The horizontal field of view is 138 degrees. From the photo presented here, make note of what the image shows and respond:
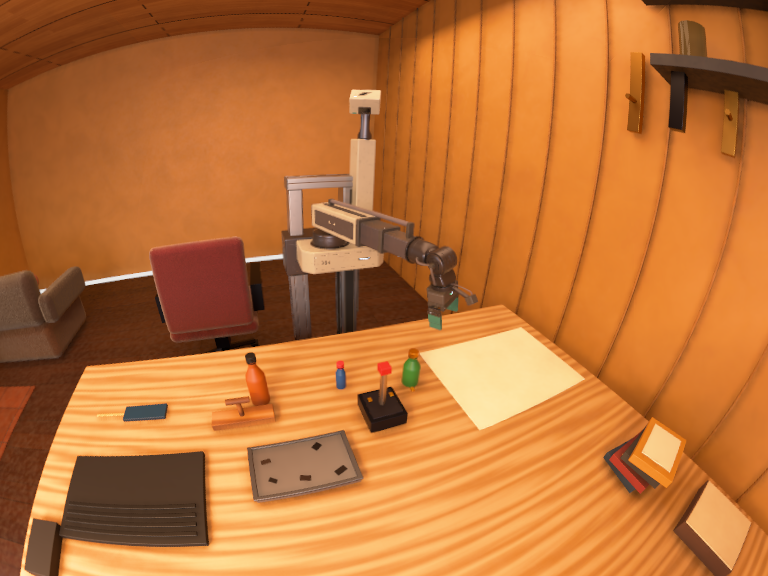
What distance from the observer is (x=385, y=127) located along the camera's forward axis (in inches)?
136.36

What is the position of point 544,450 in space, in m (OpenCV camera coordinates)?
(0.459, 0.465, 0.750)

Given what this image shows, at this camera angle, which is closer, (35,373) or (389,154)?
(35,373)

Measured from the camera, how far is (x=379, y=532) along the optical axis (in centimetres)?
55.4

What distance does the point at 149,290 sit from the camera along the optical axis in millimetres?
2971

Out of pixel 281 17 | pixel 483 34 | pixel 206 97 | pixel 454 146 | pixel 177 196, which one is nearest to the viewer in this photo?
pixel 483 34

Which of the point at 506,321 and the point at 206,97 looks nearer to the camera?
the point at 506,321

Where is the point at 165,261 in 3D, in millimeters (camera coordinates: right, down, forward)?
(-1127, -137, 1374)

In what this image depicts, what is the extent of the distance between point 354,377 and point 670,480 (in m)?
1.015

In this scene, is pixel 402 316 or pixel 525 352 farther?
pixel 402 316

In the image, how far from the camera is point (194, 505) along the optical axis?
0.521 meters

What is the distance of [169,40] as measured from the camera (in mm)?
2320

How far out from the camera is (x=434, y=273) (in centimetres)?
85.5

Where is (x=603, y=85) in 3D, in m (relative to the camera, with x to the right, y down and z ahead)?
(1.057, -0.975, 1.057)

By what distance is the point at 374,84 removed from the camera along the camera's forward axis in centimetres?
353.3

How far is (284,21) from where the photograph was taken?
2.602 metres

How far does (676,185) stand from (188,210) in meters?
4.432

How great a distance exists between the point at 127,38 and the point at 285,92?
7.098ft

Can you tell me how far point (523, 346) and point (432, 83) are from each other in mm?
2392

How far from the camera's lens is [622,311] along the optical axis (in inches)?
48.07

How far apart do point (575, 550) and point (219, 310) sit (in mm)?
1836

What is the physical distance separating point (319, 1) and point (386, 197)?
7.862 ft

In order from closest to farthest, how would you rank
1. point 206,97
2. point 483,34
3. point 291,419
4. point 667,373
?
1. point 291,419
2. point 667,373
3. point 483,34
4. point 206,97
